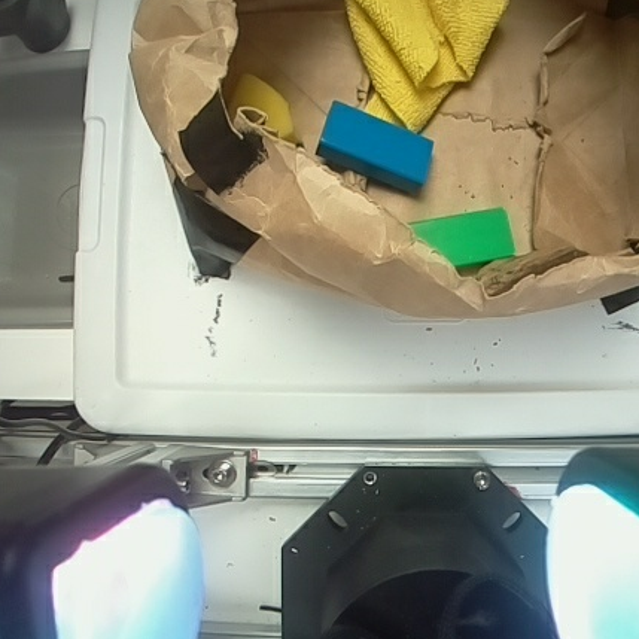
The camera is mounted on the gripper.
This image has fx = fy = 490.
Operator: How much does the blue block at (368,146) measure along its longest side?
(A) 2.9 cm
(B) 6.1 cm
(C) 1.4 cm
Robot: B
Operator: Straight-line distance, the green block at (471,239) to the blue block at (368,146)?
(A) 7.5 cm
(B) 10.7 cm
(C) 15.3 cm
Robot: A
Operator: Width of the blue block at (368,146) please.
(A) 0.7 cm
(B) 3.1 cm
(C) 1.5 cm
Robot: B
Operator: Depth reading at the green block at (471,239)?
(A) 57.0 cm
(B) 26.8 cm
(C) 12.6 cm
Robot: B
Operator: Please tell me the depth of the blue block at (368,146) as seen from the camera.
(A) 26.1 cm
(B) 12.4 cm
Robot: A
